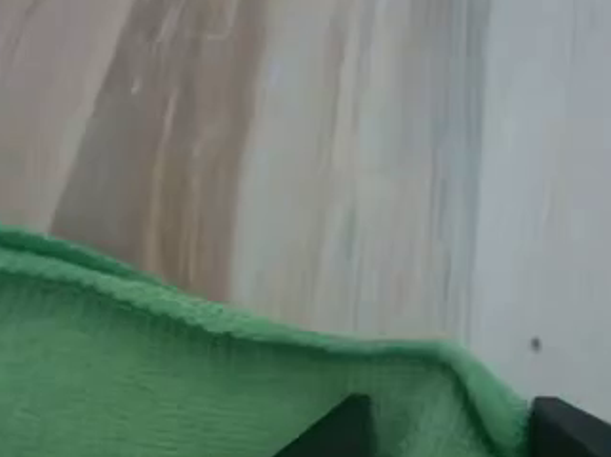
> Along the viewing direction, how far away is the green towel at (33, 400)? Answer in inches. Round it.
4 in
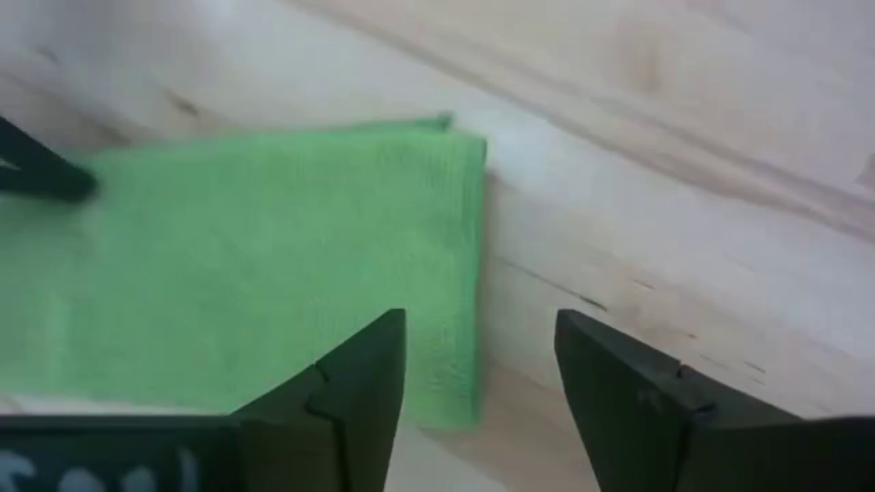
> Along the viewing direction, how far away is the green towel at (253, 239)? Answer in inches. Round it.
7 in
